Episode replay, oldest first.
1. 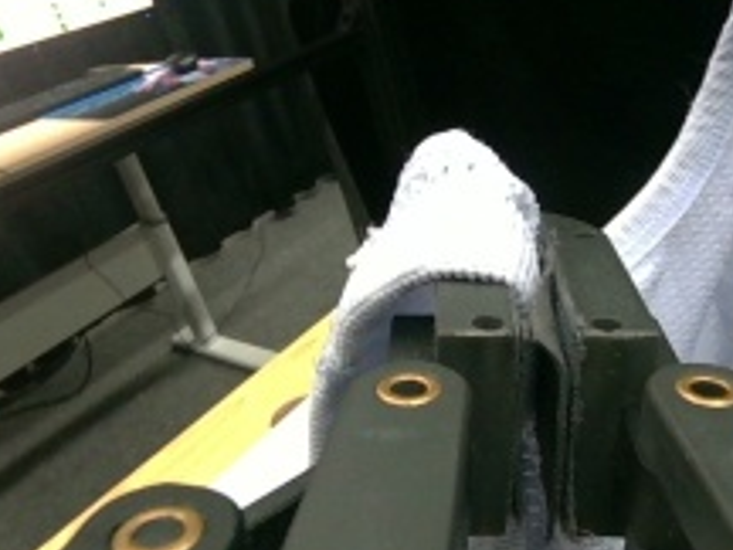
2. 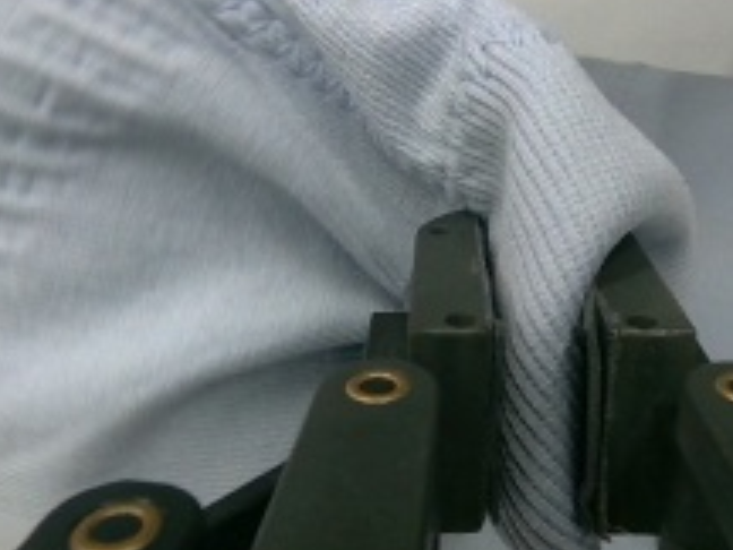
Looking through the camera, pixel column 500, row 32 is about 0.1 meters away.
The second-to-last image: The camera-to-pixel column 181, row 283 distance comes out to 1.9 meters.
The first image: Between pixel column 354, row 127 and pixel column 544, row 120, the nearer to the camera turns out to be pixel column 544, row 120.
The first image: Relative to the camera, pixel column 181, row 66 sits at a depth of 1.6 meters.
